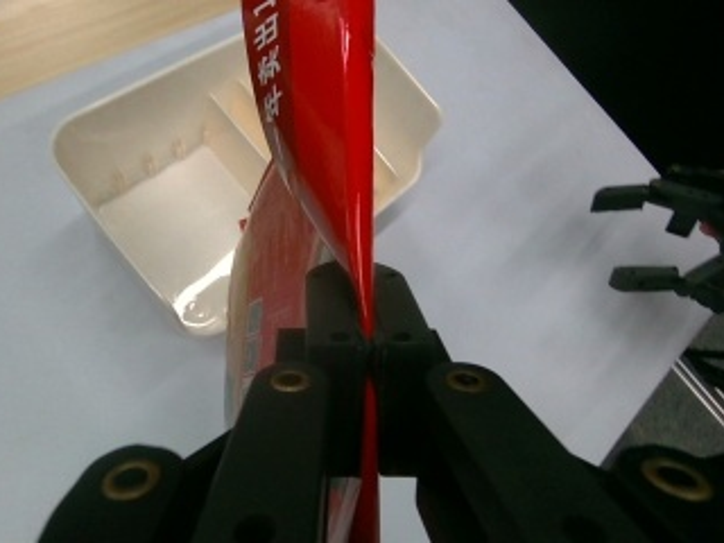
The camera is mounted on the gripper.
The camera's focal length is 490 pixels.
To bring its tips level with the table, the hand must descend 243 mm.
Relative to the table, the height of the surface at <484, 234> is 0 mm.
